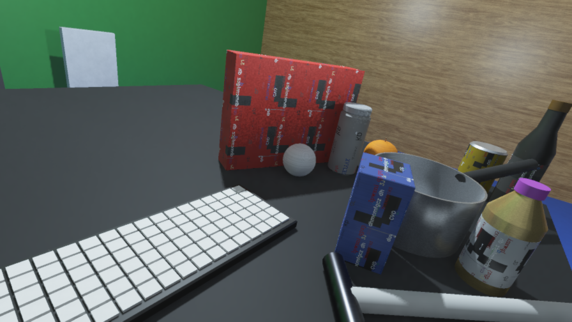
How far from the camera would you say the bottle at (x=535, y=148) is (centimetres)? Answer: 53.0
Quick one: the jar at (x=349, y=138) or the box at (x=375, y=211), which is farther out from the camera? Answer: jar
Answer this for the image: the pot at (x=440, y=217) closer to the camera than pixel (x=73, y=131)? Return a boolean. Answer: True
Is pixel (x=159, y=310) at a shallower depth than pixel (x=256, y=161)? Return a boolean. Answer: True
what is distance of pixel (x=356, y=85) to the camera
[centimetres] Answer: 61.2
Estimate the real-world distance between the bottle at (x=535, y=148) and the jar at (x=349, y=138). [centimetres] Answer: 34.6
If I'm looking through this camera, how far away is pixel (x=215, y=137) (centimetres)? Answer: 70.1
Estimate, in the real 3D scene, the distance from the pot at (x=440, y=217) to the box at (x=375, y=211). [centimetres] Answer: 11.4
